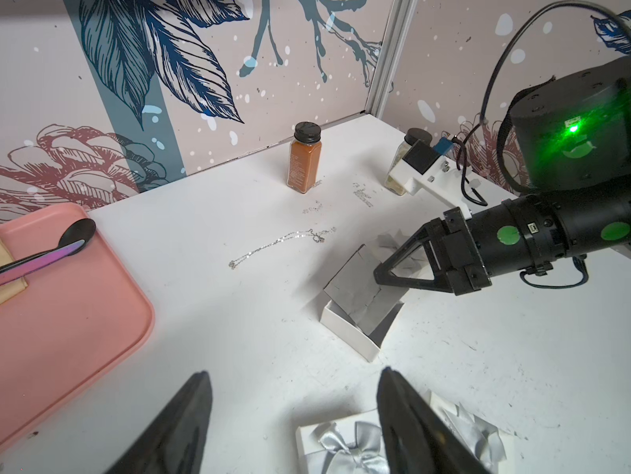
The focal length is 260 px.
Judging by depth only, is the point at (584,379) nearer to the viewer than the point at (316,194)? yes
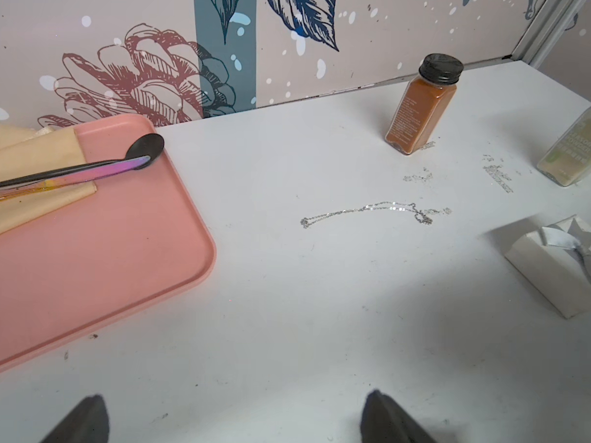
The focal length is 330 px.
Judging by depth only, is the point at (281,426) nearer to the viewer than the point at (171,235)? yes
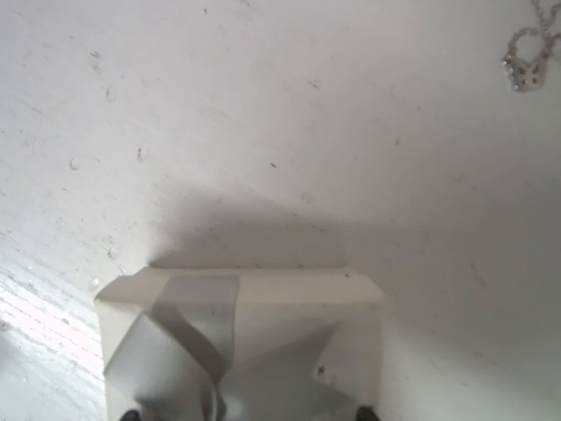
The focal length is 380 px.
Judging by depth only, is the point at (145,312) nearer to the viewer than the point at (375,174)? yes
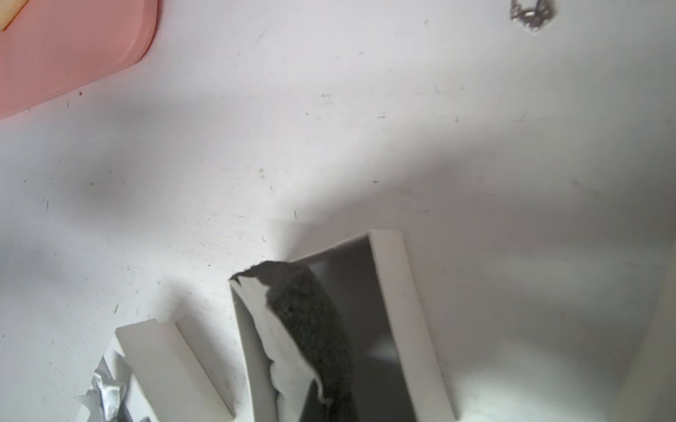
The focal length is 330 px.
Judging by depth only, is the point at (158,204) nearer to the viewer than the point at (622,93)? no
